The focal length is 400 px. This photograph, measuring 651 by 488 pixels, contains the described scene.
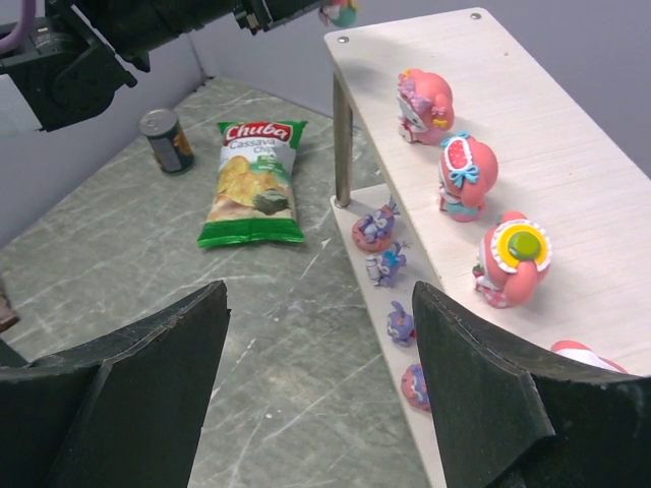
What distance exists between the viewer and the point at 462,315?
10.7 centimetres

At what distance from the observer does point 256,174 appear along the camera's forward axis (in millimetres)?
688

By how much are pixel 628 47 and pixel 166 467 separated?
2.148 ft

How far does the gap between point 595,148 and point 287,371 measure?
1.537 ft

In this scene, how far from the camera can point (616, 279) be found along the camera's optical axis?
0.27m

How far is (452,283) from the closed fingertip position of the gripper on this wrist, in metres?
0.15

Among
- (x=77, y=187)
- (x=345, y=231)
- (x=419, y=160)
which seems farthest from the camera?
(x=77, y=187)

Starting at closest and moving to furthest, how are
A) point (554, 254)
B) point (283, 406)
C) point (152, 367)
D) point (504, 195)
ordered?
point (152, 367) → point (554, 254) → point (504, 195) → point (283, 406)

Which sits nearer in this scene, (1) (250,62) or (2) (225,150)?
(2) (225,150)

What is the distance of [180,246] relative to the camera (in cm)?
71.4

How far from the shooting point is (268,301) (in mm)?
649

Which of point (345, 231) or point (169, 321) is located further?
point (345, 231)

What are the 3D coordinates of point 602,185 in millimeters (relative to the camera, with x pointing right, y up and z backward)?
(215, 45, -316)

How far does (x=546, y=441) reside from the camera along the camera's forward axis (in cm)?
5.8

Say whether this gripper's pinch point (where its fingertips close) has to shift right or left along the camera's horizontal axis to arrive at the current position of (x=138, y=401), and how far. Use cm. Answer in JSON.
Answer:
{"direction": "left", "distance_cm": 3.5}

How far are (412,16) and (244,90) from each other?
0.47 metres

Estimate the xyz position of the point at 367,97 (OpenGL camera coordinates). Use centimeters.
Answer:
(3.3, 13.9, -38.3)

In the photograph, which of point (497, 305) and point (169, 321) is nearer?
point (169, 321)

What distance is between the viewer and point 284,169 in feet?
2.35

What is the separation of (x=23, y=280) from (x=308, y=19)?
68.7 cm

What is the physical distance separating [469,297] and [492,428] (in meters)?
0.20

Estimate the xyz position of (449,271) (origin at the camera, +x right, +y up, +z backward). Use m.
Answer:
(0.080, -0.021, -0.277)

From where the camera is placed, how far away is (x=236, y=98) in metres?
0.94

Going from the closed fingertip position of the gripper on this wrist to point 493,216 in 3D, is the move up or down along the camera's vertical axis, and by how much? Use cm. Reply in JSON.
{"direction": "up", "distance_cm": 3.8}

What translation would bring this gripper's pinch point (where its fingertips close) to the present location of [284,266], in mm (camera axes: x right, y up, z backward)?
(-78, -24, -535)

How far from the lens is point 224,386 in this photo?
577mm

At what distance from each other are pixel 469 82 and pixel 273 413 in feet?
1.58
